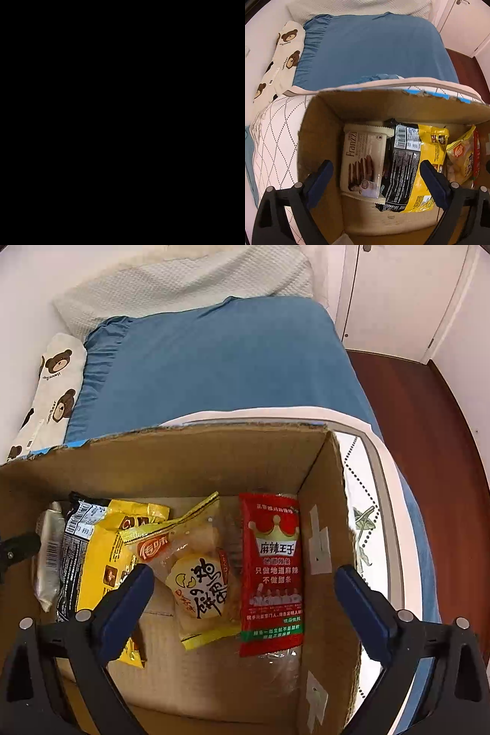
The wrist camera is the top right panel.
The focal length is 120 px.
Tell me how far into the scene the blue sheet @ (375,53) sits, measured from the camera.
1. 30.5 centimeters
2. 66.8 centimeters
2.
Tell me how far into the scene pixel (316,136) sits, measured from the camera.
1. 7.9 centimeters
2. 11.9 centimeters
2.
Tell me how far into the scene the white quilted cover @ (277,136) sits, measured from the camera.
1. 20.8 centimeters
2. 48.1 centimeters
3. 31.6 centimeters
1.
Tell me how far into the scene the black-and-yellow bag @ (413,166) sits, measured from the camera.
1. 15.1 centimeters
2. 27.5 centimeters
1.
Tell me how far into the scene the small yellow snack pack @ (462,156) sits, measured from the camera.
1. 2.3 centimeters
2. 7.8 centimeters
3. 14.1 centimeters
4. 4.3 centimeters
3.
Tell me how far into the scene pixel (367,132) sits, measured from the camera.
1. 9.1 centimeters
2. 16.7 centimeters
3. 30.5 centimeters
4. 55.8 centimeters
2.
